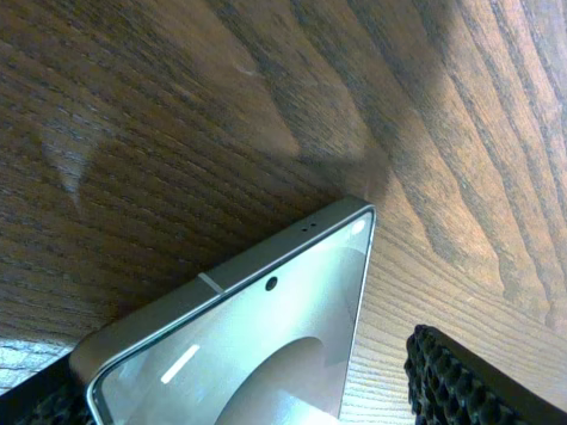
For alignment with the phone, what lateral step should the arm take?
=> Left by 0.4 inches
